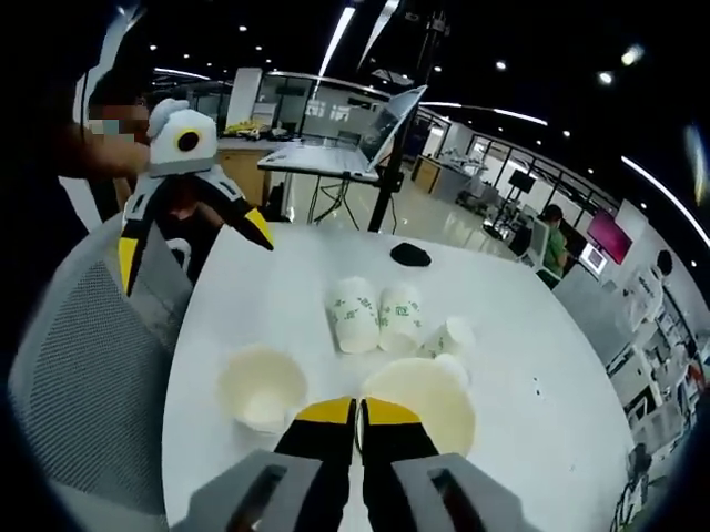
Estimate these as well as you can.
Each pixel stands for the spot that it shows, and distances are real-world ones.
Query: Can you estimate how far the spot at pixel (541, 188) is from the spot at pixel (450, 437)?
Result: The distance is about 576.4 cm.
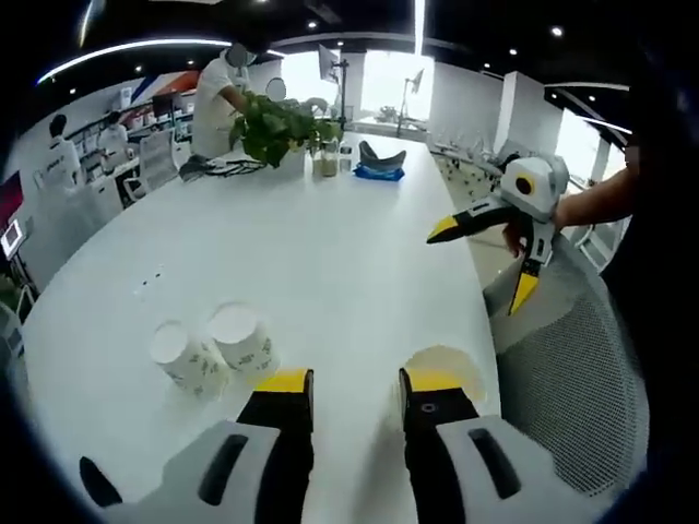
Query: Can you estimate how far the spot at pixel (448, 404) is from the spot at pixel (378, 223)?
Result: The distance is about 47.6 cm.
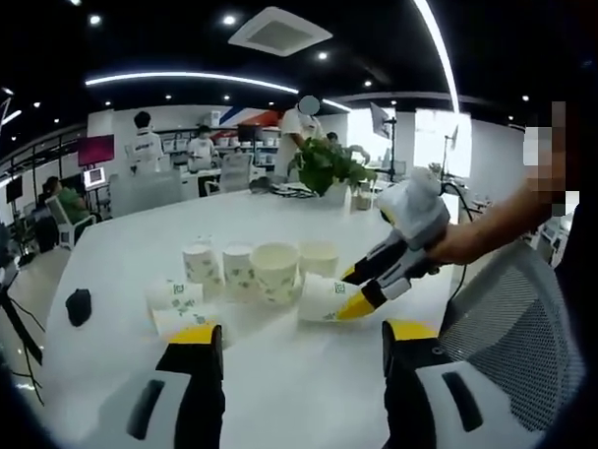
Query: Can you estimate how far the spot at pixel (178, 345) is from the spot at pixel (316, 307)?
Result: The distance is about 20.0 cm.
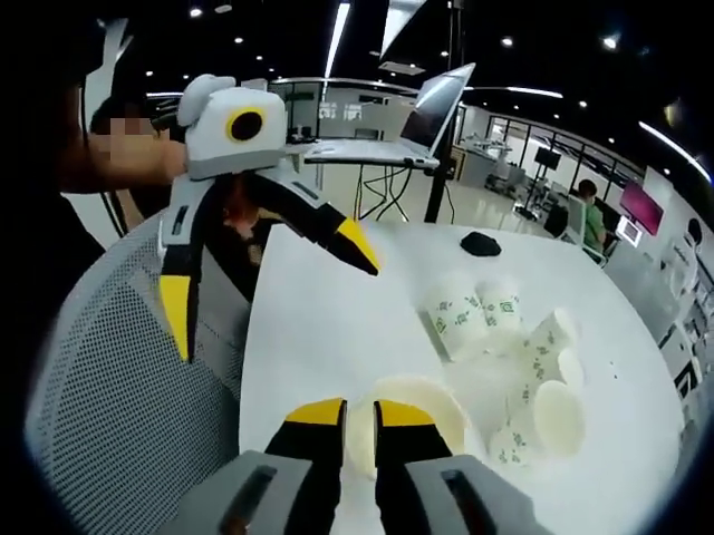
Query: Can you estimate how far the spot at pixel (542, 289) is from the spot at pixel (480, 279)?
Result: The distance is about 17.9 cm.
